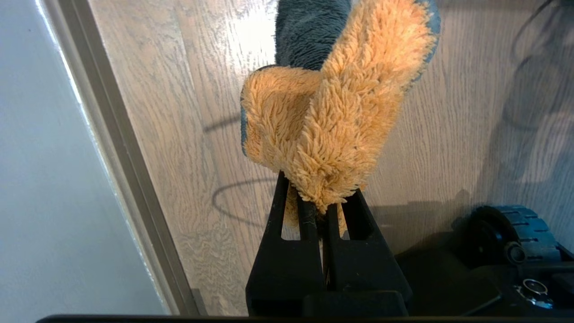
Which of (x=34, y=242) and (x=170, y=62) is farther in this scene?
(x=170, y=62)

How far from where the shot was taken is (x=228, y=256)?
1.905ft

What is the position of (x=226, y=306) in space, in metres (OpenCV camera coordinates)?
(-0.132, 0.303, 0.639)

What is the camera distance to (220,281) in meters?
0.607

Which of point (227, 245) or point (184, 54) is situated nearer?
point (184, 54)

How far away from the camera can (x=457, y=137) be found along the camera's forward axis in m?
0.477

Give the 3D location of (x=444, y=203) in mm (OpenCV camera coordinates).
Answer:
(284, 66, 528)

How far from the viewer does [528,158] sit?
0.489m

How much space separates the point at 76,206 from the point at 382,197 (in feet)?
1.518

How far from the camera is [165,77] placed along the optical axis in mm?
438

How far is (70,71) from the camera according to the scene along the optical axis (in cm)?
36.5

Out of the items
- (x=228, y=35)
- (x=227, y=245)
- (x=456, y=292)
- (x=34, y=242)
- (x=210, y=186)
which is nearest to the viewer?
(x=34, y=242)

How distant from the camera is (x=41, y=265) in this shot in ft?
1.031

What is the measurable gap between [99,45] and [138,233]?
0.940ft

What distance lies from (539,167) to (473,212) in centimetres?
12.8

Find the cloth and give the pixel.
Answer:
(327,117)

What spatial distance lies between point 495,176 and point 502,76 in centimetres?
17.2

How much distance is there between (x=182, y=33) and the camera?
41.4 centimetres
